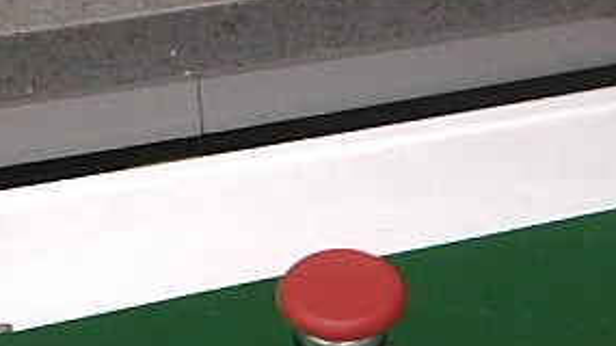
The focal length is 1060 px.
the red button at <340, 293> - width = 1.5 in
